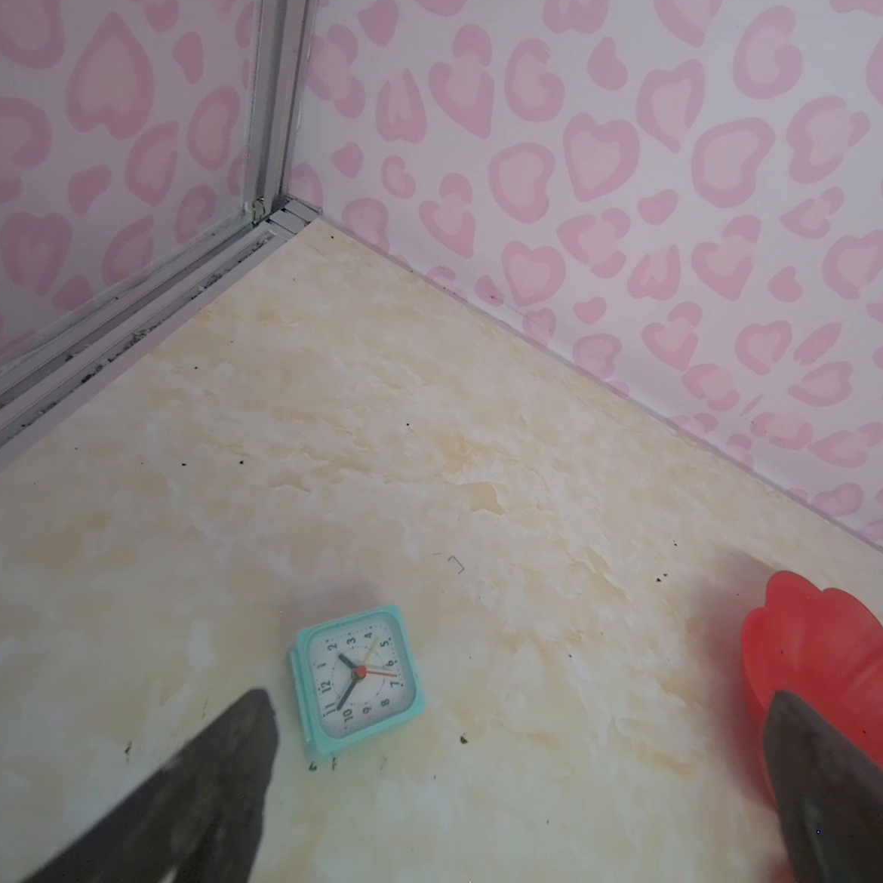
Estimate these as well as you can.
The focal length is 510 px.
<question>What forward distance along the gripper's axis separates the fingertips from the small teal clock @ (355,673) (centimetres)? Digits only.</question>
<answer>13.1</answer>
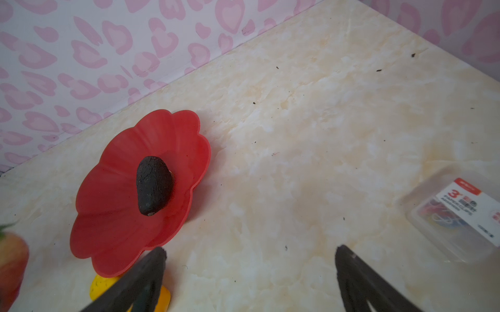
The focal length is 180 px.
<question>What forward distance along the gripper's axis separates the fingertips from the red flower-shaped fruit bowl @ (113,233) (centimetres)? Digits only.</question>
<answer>13.5</answer>
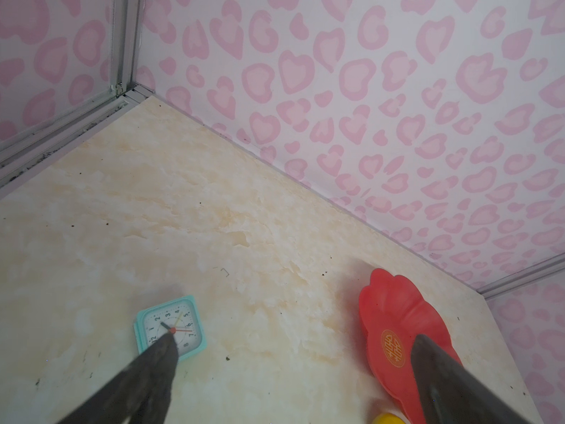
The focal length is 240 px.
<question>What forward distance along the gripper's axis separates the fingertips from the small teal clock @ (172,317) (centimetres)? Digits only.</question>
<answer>12.7</answer>
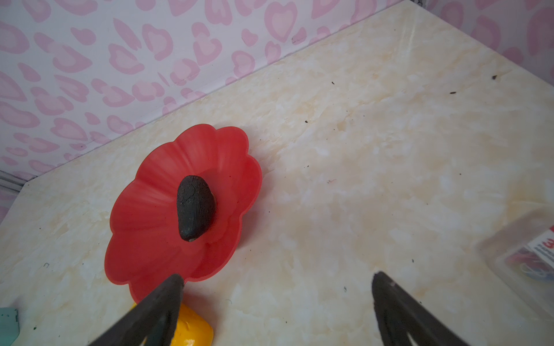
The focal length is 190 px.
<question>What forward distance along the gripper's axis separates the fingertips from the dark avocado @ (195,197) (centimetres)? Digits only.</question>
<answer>16.7</answer>
